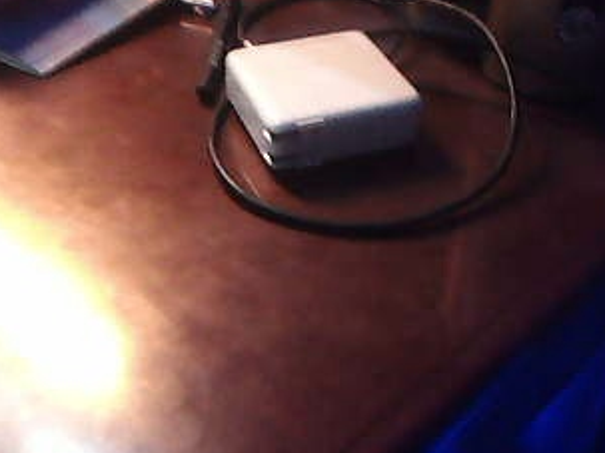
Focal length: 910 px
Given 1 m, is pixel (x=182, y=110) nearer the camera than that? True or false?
True
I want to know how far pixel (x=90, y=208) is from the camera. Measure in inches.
Maybe 16.2 in.
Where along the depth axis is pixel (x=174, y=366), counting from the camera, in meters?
I'd say 0.330 m.
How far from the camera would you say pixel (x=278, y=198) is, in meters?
About 0.420 m.
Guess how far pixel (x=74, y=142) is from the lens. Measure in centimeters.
It's roughly 45.9 cm from the lens.
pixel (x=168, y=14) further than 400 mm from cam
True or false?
True
